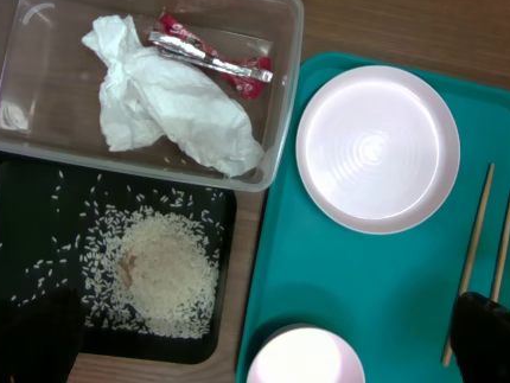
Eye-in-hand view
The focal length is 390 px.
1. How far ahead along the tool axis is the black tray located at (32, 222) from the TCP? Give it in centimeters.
about 27.1cm
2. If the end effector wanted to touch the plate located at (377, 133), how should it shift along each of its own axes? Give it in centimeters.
12.3cm right, 8.5cm down, 34.8cm forward
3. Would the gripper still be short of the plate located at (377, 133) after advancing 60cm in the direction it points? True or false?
false
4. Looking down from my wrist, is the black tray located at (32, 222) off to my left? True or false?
true
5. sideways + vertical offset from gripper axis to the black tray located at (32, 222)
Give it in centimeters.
25.4cm left, 15.7cm down
